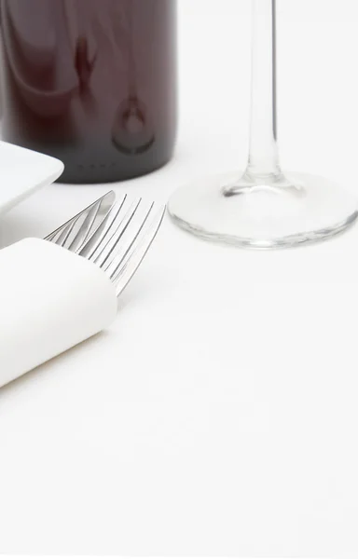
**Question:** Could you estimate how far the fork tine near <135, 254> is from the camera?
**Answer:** 0.551 m

